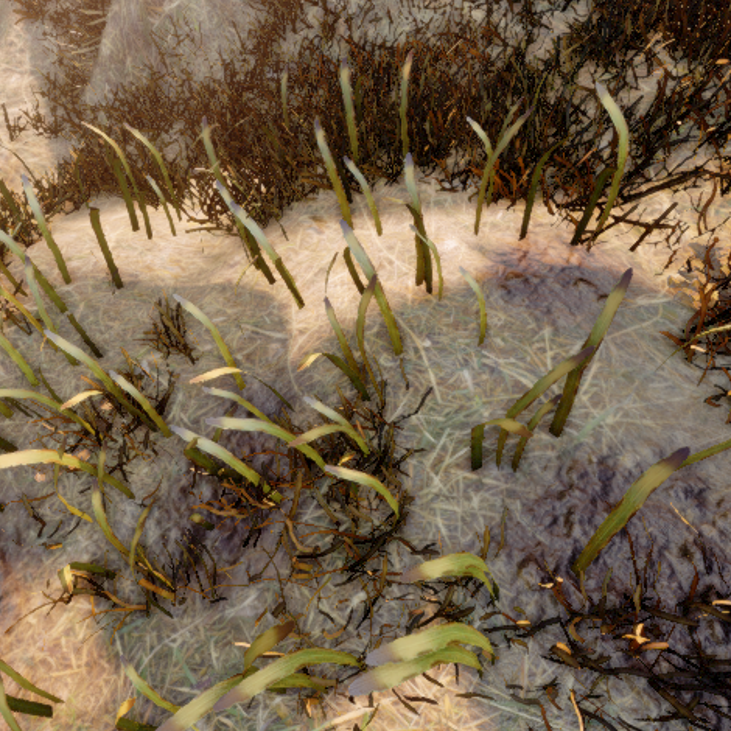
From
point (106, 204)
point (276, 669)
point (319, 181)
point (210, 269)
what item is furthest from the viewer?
point (106, 204)

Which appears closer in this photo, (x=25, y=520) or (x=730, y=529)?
(x=730, y=529)

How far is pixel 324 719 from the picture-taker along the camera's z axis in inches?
87.1

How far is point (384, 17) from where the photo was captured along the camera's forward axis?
6.60 metres

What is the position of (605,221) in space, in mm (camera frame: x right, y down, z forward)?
(1819, -1090, 4061)

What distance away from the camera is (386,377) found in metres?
3.32

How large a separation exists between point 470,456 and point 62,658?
102 inches

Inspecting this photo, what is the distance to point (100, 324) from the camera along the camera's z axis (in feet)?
13.8

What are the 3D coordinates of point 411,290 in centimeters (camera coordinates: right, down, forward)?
(32, -55, 376)

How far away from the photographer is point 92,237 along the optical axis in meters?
5.02

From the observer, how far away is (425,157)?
4.94 metres

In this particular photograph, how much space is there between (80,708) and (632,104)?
5809 mm

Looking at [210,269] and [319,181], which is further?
[319,181]

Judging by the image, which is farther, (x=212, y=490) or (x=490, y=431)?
(x=212, y=490)

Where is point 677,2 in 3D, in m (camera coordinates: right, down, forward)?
(3.07, -3.60, 5.45)

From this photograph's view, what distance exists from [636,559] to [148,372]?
132 inches

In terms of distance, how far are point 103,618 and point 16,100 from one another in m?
7.79

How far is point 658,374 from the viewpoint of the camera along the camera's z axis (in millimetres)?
3219

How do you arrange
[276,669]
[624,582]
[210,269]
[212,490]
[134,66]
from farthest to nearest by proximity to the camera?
1. [134,66]
2. [210,269]
3. [212,490]
4. [624,582]
5. [276,669]

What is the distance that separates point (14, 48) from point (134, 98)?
2.44 metres

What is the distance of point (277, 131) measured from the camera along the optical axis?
5785 millimetres

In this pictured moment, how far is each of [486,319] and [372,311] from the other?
89cm

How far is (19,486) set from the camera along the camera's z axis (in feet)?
10.5
